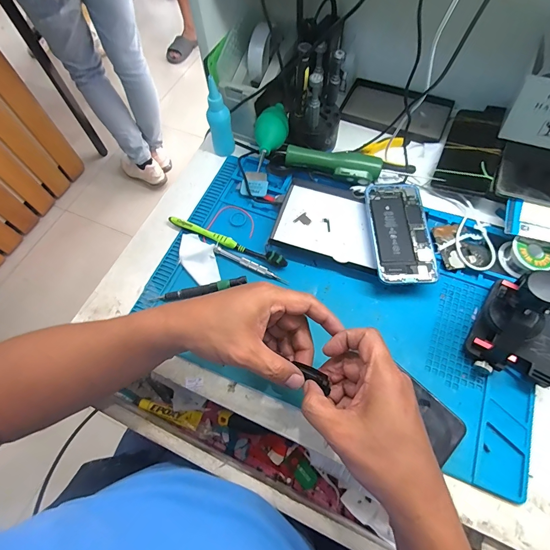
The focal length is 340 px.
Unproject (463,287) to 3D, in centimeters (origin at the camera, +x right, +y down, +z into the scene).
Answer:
(24.4, 1.6, 43.5)

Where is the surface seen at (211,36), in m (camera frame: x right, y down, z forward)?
(-0.088, -0.332, 0.467)

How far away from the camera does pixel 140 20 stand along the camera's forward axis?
7.120ft

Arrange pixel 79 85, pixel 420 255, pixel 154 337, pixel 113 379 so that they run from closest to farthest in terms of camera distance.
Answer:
pixel 154 337 → pixel 113 379 → pixel 420 255 → pixel 79 85

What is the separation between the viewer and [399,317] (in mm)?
420

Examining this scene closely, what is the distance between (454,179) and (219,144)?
14.00 inches

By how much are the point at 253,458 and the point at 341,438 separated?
23.5 centimetres

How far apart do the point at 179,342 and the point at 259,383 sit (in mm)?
129

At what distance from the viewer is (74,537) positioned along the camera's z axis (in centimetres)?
23.4

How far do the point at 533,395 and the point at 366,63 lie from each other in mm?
547

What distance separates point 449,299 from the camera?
1.409 ft

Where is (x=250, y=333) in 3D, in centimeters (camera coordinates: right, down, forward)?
(-2.2, 5.2, 30.0)

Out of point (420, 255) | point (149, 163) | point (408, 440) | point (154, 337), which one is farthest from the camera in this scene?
point (149, 163)

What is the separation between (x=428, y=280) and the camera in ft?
1.34

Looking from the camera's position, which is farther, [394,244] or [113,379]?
[394,244]

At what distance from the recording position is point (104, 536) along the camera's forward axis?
24.3 centimetres

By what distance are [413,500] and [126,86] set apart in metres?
1.45

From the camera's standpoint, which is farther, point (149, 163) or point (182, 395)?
point (149, 163)

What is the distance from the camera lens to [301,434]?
368 millimetres

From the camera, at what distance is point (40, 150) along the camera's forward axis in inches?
53.20

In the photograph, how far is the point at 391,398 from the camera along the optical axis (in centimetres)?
25.8

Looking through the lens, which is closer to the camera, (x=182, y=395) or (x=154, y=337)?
(x=154, y=337)

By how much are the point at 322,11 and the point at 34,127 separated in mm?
1281
